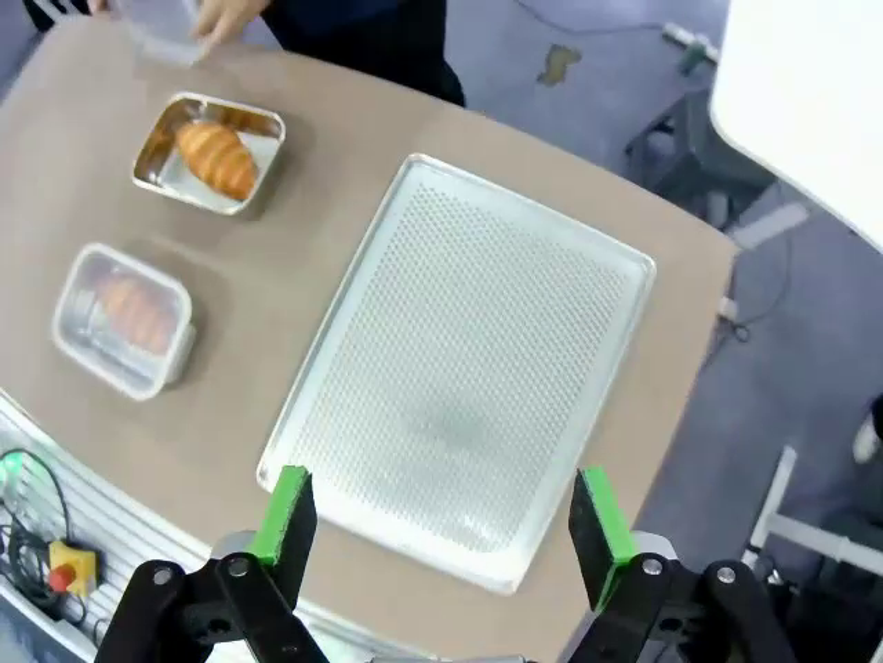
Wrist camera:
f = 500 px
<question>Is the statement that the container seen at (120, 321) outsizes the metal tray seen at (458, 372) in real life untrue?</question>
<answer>yes</answer>
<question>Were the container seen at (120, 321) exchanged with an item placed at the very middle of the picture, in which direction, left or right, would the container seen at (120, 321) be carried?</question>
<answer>right</answer>
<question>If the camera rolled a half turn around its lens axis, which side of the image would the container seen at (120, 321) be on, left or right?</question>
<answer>right</answer>
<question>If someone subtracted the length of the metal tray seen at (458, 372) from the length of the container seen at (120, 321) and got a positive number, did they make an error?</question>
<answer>yes</answer>
